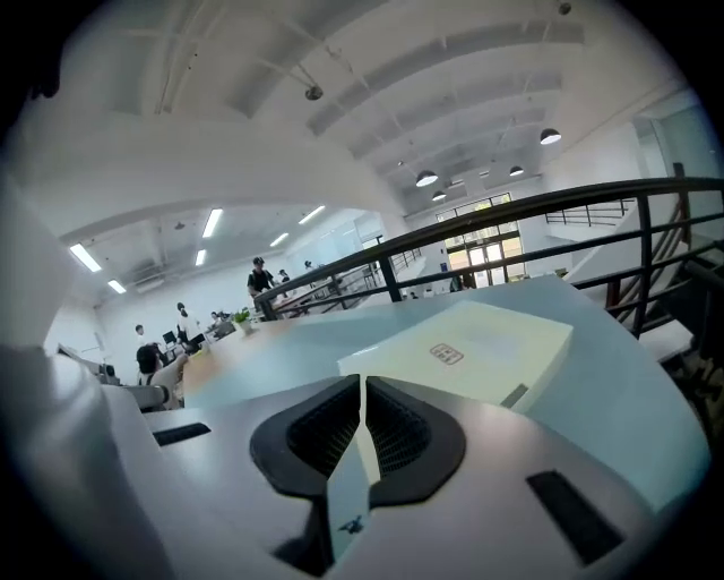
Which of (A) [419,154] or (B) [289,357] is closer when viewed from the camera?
(B) [289,357]

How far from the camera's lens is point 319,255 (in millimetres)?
5807

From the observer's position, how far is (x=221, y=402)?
35.5 cm

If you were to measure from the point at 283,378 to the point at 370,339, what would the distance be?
0.267 metres

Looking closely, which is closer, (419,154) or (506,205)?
(506,205)

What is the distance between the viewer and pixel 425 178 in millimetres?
3120

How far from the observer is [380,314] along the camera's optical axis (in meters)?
0.637

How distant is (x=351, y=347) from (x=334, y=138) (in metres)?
4.105

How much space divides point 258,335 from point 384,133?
4288mm

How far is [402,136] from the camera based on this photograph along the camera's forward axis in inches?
118.39

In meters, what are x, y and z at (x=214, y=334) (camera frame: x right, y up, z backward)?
(-3.697, -1.051, -3.401)

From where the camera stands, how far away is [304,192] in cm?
250.1

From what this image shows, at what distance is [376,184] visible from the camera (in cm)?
436.9

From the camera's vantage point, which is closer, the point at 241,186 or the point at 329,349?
the point at 329,349

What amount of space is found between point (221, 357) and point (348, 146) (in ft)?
14.398

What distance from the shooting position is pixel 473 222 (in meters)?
0.556

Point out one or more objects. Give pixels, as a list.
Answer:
- box (475, 346)

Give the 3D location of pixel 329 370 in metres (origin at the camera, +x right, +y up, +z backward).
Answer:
(-0.081, -0.190, -0.390)
